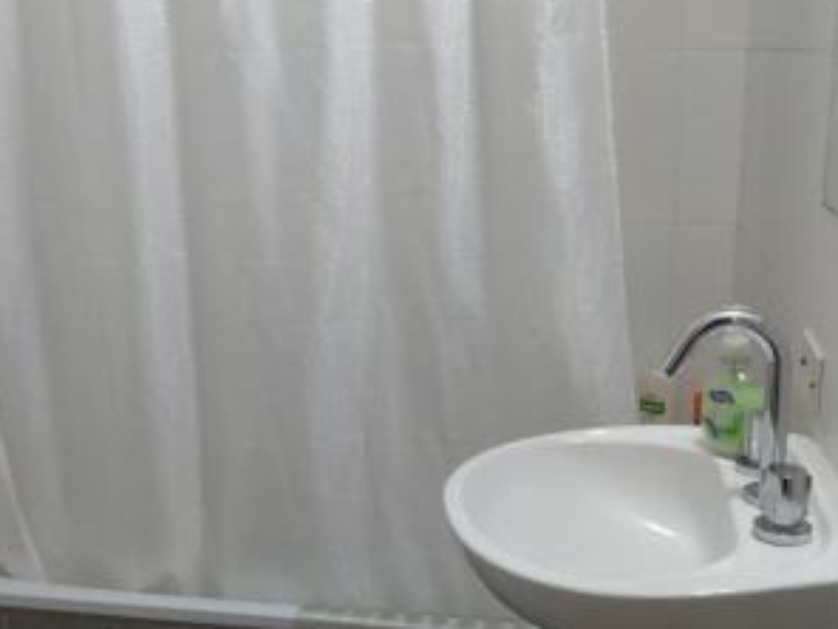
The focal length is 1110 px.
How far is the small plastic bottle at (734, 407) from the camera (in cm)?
144.5
